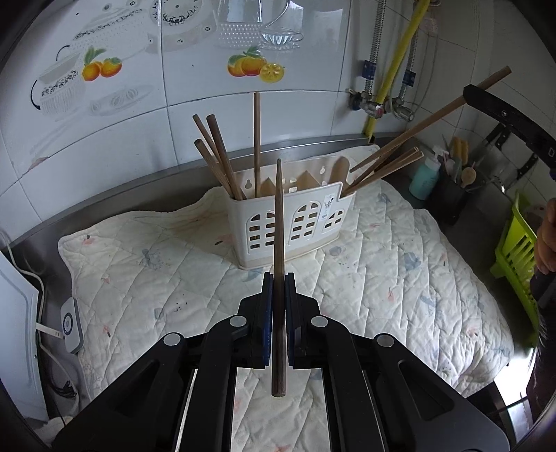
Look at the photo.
[INFO] pixel column 353, row 133 or pixel column 283, row 155 farther away: pixel column 353, row 133
[INFO] farthest of pixel column 186, row 246 and pixel column 297, row 372: pixel column 186, row 246
[INFO] pixel column 160, row 90 camera depth (cm): 23.3
